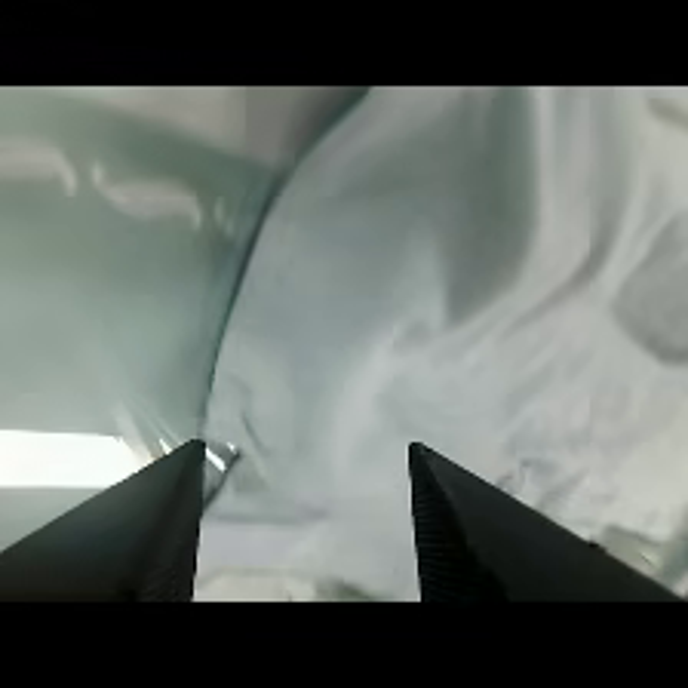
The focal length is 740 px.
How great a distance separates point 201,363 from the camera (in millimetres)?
230

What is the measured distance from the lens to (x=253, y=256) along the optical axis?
224mm

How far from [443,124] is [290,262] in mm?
71

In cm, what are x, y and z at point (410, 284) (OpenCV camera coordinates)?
(3.3, -2.7, 27.4)

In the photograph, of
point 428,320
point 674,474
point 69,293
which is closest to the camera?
point 69,293

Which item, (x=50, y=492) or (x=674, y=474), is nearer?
(x=50, y=492)

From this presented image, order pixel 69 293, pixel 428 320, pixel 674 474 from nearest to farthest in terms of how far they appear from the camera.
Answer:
pixel 69 293 < pixel 428 320 < pixel 674 474

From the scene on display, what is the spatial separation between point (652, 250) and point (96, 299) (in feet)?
0.971

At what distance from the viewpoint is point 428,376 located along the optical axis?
12.18 inches

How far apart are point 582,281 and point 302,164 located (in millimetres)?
185

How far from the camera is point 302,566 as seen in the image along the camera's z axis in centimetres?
32.0

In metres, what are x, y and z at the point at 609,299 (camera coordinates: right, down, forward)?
(0.148, -0.029, 0.377)

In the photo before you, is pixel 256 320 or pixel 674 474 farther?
pixel 674 474

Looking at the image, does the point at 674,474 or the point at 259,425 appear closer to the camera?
the point at 259,425

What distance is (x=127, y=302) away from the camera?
0.205 meters

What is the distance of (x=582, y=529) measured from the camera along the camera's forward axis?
520mm

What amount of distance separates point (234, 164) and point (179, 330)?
0.051 metres

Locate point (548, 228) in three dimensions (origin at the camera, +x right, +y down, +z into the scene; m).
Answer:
(0.096, -0.054, 0.312)

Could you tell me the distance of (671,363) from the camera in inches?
18.56

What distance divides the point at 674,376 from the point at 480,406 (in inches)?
8.17

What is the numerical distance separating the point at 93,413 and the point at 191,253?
0.180ft

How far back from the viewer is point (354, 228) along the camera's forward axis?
24.4 centimetres

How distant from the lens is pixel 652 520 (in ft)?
1.986
